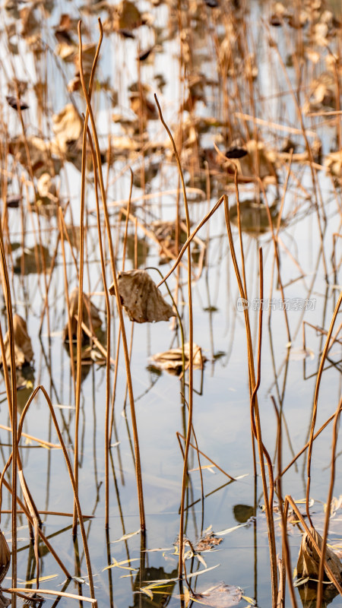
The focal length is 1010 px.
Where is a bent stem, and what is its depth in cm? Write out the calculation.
Pixel: (116, 296)
Opposite edges: (78, 22), (143, 531)
Size in pixels = √((143 − 78)² + (531 − 22)²) = 513 px
True size ≈ 89.7 cm
Distance from the camera = focal length × true size ÷ size in pixels = 1010 × 89.7 ÷ 513 = 176.6 cm
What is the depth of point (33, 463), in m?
2.083
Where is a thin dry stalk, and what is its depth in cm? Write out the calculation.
Pixel: (80, 273)
Opposite edges: (72, 531), (80, 41)
Size in pixels = √((80 − 72)² + (531 − 41)²) = 490 px
True size ≈ 82.4 cm
Distance from the camera = focal length × true size ÷ size in pixels = 1010 × 82.4 ÷ 490 = 169.8 cm
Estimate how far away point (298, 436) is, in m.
2.126
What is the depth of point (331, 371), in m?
2.437
